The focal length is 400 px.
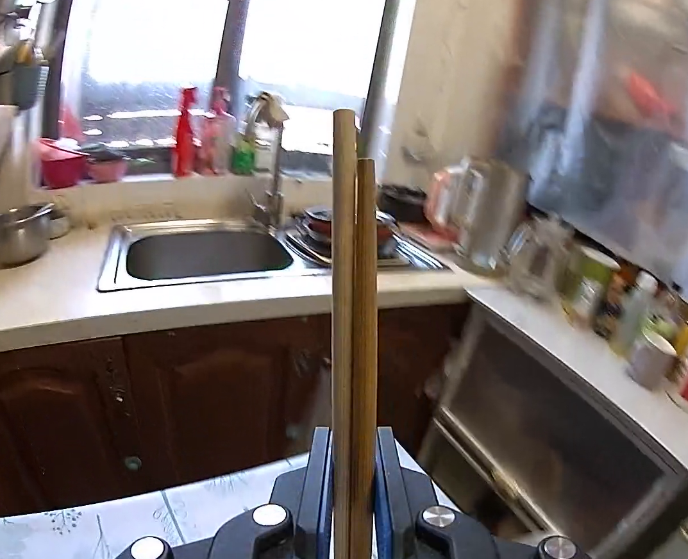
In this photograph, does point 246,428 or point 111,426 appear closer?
point 111,426

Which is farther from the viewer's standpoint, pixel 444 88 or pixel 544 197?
pixel 444 88

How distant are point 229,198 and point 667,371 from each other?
50.01 inches

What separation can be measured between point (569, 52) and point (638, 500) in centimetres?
121.7

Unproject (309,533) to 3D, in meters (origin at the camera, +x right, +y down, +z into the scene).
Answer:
(-0.007, 0.053, 0.070)

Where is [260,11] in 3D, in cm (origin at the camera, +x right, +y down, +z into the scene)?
(-31.2, -104.1, 123.4)

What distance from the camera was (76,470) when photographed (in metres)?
0.619

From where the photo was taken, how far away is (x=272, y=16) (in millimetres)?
1261

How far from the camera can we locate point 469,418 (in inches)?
36.82

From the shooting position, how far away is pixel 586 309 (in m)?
0.800

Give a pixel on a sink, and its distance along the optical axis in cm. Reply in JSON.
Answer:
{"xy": [206, 255], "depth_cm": 92.1}

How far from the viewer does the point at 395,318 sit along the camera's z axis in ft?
2.851

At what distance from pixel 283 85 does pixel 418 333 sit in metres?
1.091

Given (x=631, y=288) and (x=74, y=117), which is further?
(x=74, y=117)

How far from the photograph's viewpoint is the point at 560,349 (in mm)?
701

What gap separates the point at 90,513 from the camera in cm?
33.6

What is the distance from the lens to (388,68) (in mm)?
1439

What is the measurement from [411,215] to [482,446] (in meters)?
0.742
